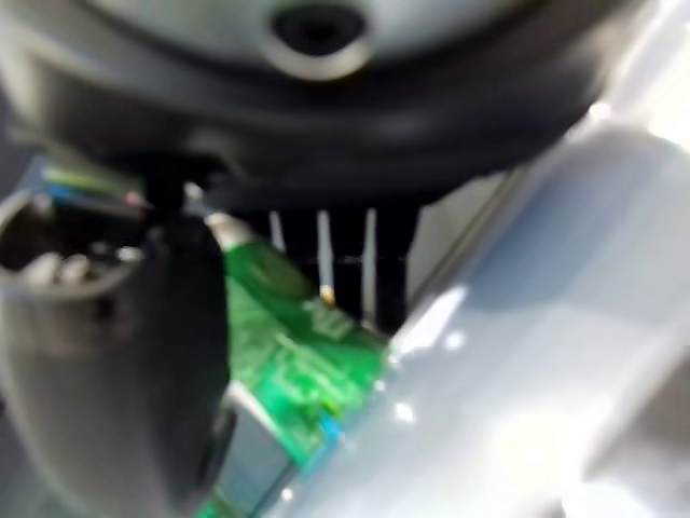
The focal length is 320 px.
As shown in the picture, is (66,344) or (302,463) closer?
(66,344)

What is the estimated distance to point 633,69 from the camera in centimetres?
9.2

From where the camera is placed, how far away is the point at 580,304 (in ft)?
0.258

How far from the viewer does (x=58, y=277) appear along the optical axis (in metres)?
0.067

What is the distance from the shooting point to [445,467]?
8.1 centimetres

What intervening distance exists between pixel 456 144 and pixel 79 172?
7.2 centimetres

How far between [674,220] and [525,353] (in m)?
0.046

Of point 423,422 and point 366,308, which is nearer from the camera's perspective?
point 423,422

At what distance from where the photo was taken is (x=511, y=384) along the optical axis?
0.081 m

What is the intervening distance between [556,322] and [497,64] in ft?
0.203

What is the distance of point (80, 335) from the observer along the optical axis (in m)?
0.068

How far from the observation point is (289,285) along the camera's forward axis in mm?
112

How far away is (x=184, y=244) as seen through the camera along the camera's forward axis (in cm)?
7.8

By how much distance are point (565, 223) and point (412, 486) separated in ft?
0.252

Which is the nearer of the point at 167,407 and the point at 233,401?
the point at 167,407

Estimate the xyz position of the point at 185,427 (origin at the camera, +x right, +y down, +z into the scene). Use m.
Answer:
(-0.044, 0.044, 0.090)

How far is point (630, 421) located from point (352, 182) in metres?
0.122

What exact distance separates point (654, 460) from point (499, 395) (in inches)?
3.23

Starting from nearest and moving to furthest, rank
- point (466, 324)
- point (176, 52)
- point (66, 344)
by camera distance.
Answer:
point (176, 52), point (66, 344), point (466, 324)

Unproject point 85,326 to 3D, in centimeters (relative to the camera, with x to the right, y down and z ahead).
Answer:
(-5.3, 1.2, 6.7)

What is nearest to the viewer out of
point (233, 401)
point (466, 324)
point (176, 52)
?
point (176, 52)

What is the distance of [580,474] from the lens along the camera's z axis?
0.110 m

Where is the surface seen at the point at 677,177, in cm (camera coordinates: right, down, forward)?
(8.0, -2.2, 7.6)
